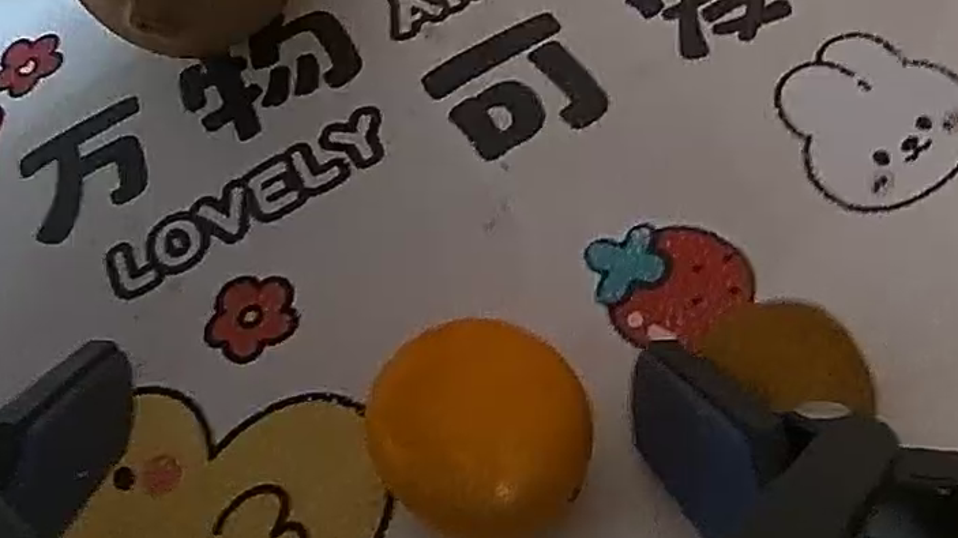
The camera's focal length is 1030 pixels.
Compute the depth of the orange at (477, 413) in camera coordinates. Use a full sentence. The z-distance from the camera to the orange at (477, 413) is 0.142 m.
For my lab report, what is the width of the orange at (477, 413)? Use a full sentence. The orange at (477, 413) is roughly 0.034 m across.
